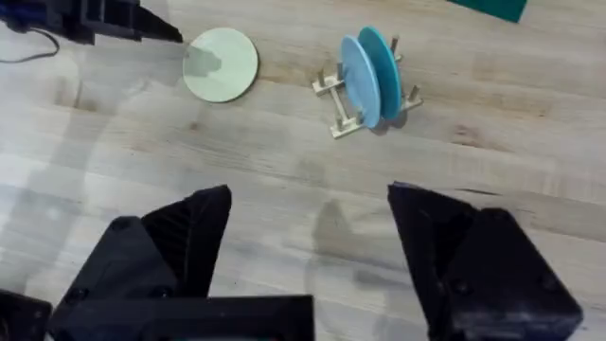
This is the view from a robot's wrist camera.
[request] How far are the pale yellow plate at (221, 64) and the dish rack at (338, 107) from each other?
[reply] 18.8 centimetres
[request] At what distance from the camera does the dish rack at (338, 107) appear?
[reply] 47.9 centimetres
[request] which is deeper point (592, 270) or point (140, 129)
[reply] point (140, 129)
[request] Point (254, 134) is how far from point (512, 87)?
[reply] 35.8 centimetres
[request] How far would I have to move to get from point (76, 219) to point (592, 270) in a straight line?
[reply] 70.1 centimetres
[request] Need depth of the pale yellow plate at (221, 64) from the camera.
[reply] 51.5 centimetres
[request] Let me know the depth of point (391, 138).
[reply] 47.4 centimetres
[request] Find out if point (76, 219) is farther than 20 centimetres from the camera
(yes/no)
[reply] yes
